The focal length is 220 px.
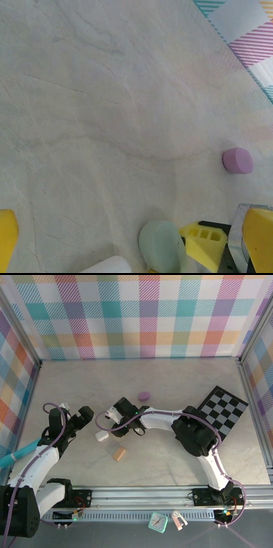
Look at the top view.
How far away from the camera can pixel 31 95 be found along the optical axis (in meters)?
0.186

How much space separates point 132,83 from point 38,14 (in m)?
0.121

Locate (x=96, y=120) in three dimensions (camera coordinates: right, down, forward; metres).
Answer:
(-0.041, -0.016, 0.225)

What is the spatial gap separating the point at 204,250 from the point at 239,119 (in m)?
0.299

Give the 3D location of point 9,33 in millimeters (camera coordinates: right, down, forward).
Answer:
(-109, -88, 186)

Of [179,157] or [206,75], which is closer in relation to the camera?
[179,157]

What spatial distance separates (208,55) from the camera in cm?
42.2

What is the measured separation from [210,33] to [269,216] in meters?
0.448

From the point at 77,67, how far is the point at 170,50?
17.2 cm

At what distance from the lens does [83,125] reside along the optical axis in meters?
0.214

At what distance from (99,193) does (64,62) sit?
13.1 cm

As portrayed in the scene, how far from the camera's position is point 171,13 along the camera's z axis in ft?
1.212

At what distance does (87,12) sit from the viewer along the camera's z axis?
0.249 m

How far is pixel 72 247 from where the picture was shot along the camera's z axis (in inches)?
7.16

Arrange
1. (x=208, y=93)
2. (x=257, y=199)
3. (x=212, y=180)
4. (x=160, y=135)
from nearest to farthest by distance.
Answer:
(x=160, y=135) → (x=212, y=180) → (x=208, y=93) → (x=257, y=199)

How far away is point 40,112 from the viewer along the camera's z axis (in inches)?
7.44

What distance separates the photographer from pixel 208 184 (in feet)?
1.080

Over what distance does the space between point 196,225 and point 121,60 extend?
206 millimetres

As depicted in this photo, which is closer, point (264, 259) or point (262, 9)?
point (264, 259)

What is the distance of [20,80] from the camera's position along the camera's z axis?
0.183m

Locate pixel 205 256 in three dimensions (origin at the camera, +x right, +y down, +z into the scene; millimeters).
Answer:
(71, 123, 228)

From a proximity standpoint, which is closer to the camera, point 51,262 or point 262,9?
point 51,262

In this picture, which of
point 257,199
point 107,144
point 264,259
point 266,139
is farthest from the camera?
point 266,139
